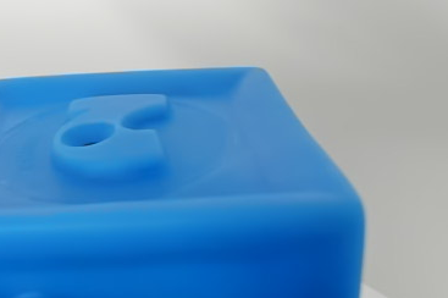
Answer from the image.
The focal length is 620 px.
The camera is 0.22 meters above the table.
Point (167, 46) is 0.00 meters above the table.
